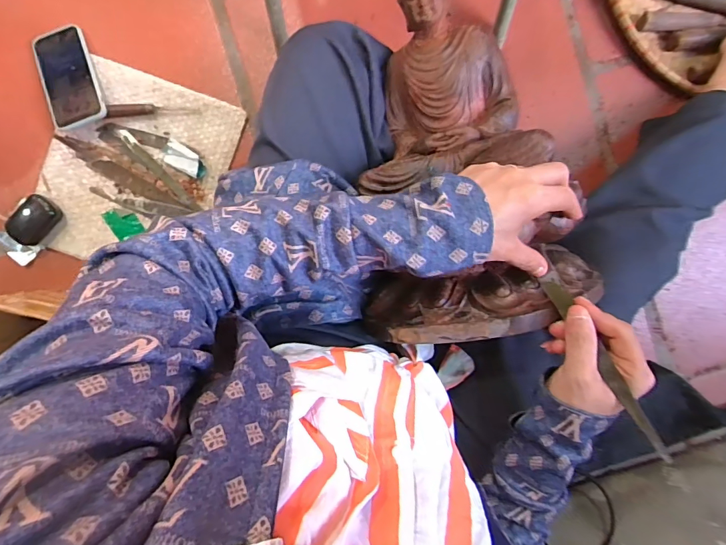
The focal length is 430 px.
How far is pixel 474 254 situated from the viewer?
0.320 meters

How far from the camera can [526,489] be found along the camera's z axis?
385mm

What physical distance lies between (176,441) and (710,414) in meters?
0.704

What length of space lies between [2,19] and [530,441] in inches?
36.68

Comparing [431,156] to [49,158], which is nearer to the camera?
[431,156]

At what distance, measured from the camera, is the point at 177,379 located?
0.235 metres

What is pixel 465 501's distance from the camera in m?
0.307

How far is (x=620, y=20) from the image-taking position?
60.8 centimetres

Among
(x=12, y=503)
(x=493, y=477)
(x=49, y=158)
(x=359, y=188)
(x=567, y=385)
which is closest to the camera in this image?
(x=12, y=503)

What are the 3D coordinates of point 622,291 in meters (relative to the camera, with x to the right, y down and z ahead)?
(0.299, 0.022, 0.492)

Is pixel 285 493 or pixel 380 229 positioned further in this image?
pixel 380 229

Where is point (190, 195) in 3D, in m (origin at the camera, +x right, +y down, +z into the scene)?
(-0.268, -0.120, 0.667)

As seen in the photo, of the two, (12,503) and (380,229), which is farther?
(380,229)

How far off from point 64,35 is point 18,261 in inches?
13.89

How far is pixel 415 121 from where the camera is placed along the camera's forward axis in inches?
19.18

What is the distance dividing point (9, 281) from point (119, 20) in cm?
44.3

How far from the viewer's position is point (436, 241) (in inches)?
12.26

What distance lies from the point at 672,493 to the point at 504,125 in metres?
0.598

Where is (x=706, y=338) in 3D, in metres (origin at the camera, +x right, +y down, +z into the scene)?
(0.556, 0.107, 0.693)

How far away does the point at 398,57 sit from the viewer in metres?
0.475

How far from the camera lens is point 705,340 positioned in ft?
2.282

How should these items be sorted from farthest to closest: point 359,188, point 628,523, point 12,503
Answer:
point 628,523
point 359,188
point 12,503

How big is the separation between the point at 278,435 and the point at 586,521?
60.3cm
